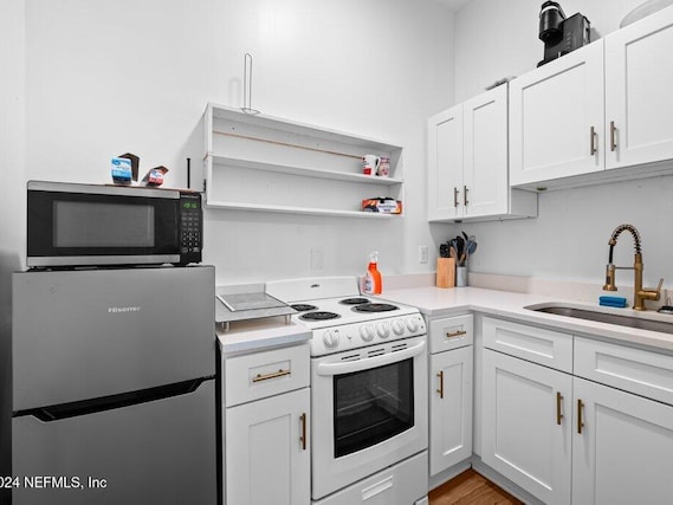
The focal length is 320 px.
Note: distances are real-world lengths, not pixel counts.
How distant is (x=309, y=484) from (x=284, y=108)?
1929 mm

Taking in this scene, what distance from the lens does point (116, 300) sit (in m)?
1.02

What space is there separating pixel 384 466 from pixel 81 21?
2421 millimetres

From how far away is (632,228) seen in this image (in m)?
1.51

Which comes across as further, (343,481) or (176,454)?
(343,481)

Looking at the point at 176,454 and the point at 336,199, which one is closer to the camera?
the point at 176,454

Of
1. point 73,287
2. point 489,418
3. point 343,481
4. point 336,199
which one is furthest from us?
point 336,199

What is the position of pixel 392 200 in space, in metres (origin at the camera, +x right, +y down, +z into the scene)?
(0.38, -0.35, 2.15)

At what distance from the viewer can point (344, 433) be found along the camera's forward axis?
1397 mm

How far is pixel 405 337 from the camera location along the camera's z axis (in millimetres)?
1528

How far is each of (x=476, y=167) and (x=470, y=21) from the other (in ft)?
4.42

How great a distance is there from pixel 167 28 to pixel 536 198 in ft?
7.64

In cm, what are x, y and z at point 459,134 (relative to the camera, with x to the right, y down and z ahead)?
(86, -82, 222)

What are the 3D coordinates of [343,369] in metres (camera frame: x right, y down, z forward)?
(0.03, 0.49, 1.34)

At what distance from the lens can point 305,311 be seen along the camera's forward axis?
5.62 ft

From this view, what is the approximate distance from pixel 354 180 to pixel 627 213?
1535mm

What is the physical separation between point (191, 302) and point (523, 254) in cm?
206

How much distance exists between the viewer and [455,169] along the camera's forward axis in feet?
7.36

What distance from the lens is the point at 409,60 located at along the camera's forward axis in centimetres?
245

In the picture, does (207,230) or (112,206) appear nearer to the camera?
(112,206)

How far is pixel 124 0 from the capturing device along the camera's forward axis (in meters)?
1.60

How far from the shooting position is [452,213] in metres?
2.27

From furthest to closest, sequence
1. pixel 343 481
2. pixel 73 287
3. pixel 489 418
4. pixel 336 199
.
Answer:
pixel 336 199, pixel 489 418, pixel 343 481, pixel 73 287
